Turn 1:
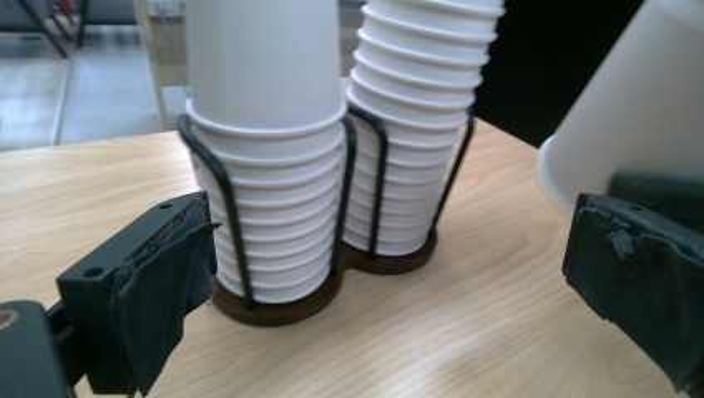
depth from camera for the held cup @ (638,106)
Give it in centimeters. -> 15.2
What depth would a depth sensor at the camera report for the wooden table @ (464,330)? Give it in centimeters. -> 25.9
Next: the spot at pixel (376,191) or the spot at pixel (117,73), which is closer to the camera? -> spot at pixel (376,191)
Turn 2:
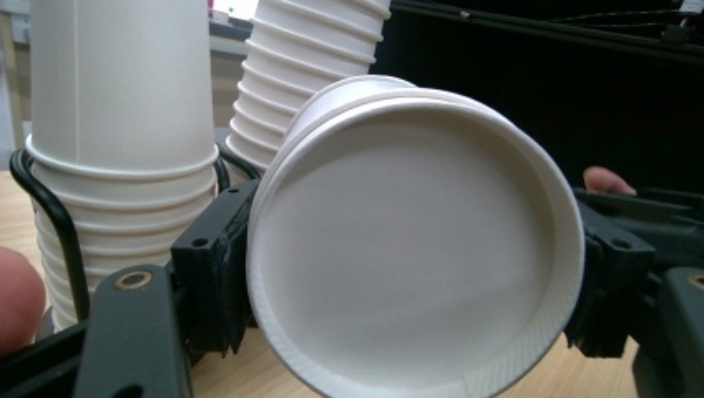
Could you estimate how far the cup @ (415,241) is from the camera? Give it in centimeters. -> 7.7
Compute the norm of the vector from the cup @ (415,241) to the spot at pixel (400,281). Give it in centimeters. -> 0.9
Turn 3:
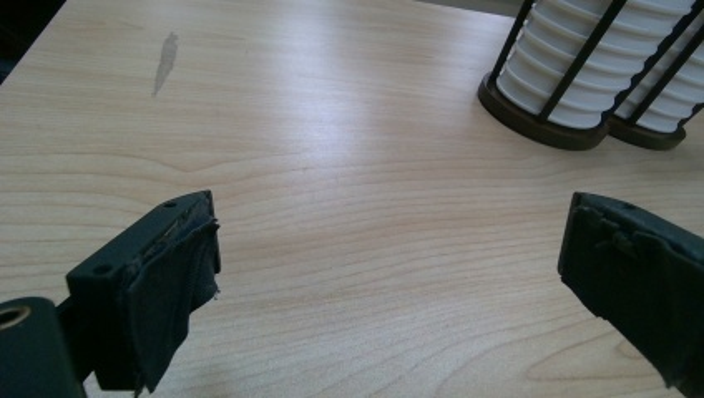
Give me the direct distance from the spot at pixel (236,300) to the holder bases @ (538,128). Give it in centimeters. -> 24.1
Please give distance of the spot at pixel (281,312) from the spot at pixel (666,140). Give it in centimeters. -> 34.9
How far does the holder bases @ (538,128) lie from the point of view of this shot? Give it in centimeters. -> 26.4
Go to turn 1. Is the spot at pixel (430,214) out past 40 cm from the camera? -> no
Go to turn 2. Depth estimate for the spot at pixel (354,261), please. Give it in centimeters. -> 7.8
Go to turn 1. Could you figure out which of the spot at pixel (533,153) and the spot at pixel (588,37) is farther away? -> spot at pixel (588,37)
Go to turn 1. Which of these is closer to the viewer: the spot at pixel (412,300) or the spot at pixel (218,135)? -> spot at pixel (218,135)
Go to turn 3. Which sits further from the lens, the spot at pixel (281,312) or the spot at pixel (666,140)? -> spot at pixel (666,140)
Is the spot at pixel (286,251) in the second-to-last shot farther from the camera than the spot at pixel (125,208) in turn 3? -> no
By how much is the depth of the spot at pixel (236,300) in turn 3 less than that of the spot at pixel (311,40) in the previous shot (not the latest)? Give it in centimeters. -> 7.6
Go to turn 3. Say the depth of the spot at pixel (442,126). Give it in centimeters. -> 25.6
